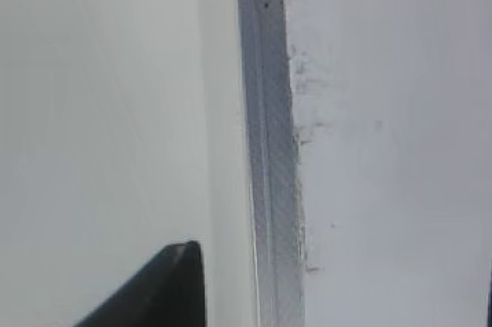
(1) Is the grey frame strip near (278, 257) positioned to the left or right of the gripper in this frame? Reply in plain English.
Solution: Relative to the end effector, the grey frame strip near (278, 257) falls on the left.
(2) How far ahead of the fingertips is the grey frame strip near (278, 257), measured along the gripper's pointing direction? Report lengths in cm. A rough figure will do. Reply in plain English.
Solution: The approach depth from the fingertips to the grey frame strip near (278, 257) is about 11 centimeters.
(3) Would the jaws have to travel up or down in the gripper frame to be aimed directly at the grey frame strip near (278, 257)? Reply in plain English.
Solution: For pointing at the grey frame strip near (278, 257), the required vertical shift in the tool frame is down.
